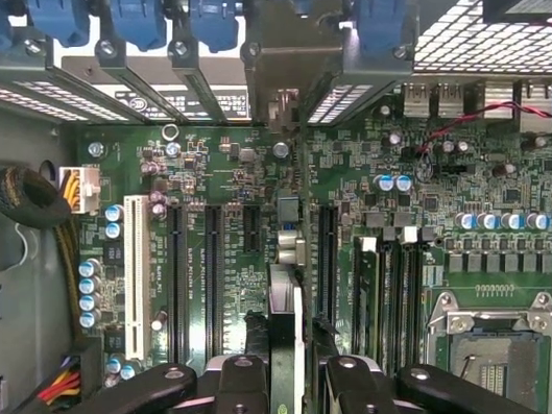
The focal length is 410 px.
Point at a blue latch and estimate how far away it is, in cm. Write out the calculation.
Pixel: (213, 10)
Edge pixels: (190, 18), (235, 15)
Size in pixels = √((235 − 190)² + (18 − 15)²) = 45 px
Physical size ≈ 1.1 cm
Distance = focal length × physical size ÷ size in pixels = 410 × 1.1 ÷ 45 = 10.0 cm
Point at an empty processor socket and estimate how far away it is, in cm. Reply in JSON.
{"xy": [495, 349], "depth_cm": 22.8}
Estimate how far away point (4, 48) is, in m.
0.11
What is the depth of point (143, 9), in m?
0.10
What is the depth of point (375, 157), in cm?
22.5
